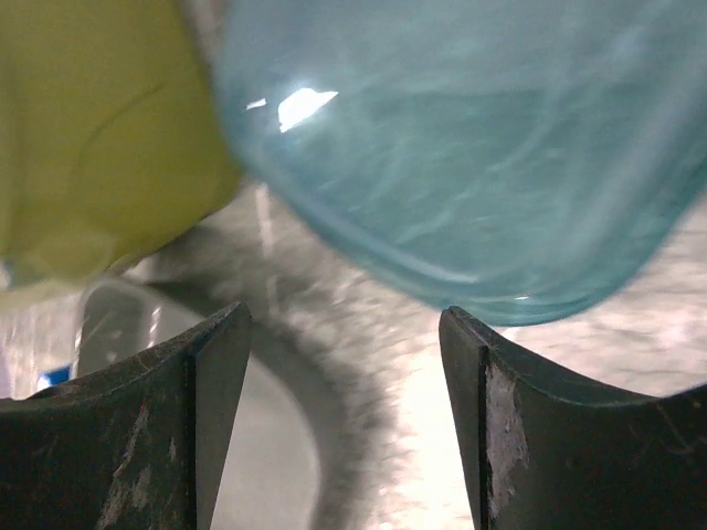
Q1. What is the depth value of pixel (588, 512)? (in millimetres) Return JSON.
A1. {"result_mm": 63}

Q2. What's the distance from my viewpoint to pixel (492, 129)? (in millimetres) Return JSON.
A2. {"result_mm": 235}

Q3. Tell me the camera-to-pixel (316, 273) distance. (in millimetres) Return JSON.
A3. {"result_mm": 307}

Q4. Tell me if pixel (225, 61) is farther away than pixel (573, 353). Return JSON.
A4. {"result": true}

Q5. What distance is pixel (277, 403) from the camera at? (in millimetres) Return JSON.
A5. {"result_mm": 345}

